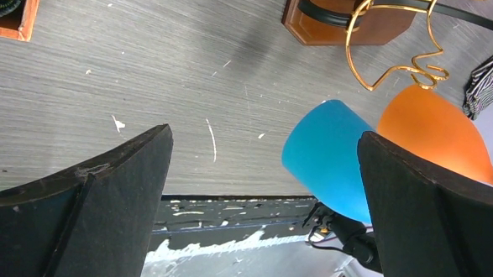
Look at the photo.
> Is the wooden tray seen at (15,25) sitting left or right of the fingertips?
left
> how much further forward from the gripper tips to the wooden tray seen at (15,25)
In inches, please.
3.2 inches
